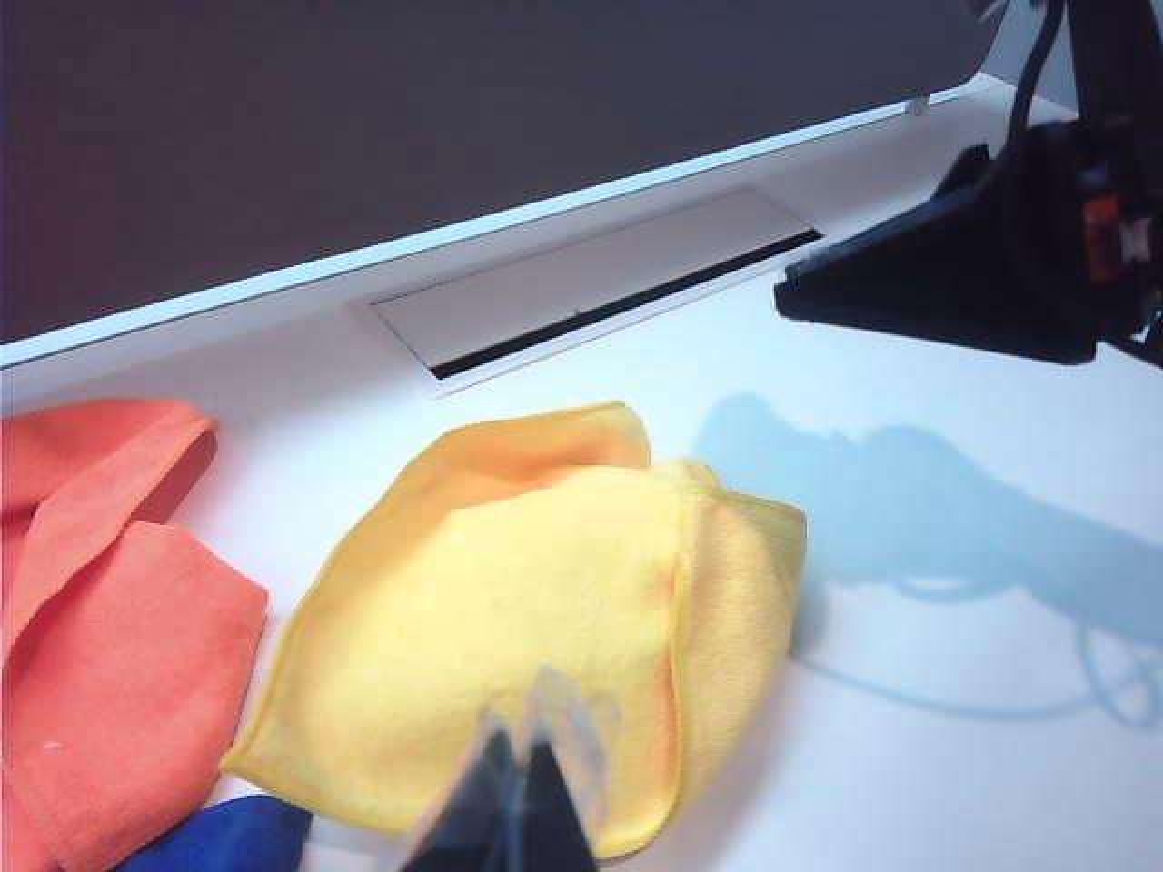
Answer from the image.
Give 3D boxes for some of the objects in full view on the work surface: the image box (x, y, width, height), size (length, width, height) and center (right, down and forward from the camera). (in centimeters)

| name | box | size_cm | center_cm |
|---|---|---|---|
| yellow cloth | [224, 403, 581, 454] | [22.4, 16.9, 8.2] | [-1.5, 8.2, 34.2] |

